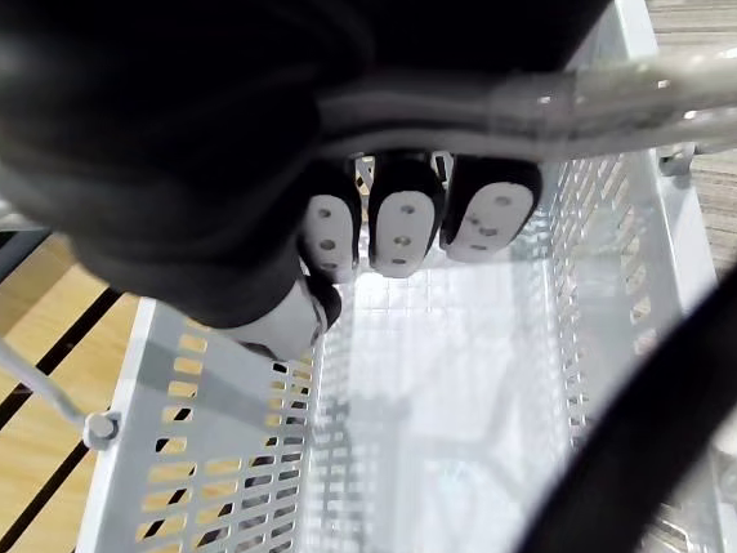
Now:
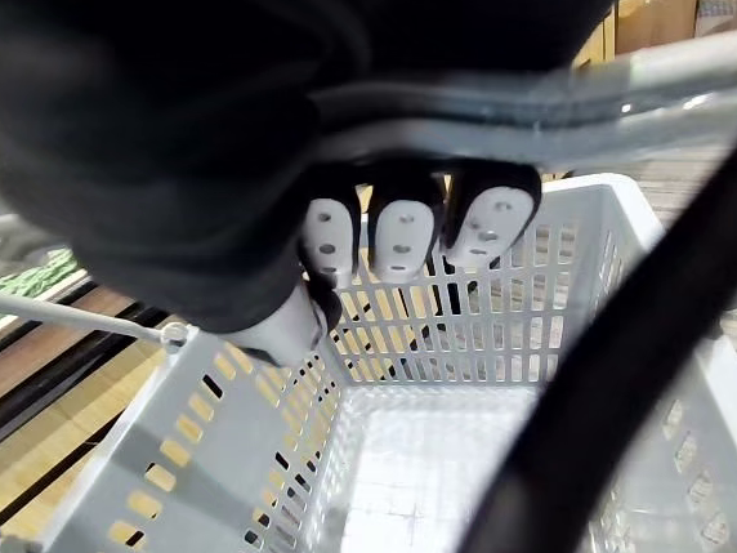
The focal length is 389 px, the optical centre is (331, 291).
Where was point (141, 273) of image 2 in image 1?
on the gripper
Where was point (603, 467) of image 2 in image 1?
on the gripper
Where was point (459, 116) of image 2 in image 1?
on the gripper
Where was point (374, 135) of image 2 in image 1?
on the gripper
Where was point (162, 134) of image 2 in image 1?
on the gripper
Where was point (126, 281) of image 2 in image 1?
on the gripper
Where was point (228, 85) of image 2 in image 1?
on the gripper
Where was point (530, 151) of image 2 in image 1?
on the gripper
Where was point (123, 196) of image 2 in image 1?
on the gripper
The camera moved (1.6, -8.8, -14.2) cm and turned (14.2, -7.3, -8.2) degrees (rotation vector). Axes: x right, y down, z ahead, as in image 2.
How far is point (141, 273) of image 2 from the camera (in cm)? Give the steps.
Match in image 1: it moves with the camera, so can't triangulate
Depth by eye ~ 6.8 cm
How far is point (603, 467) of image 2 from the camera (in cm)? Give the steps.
Match in image 1: it moves with the camera, so can't triangulate
Depth by eye ~ 8.8 cm
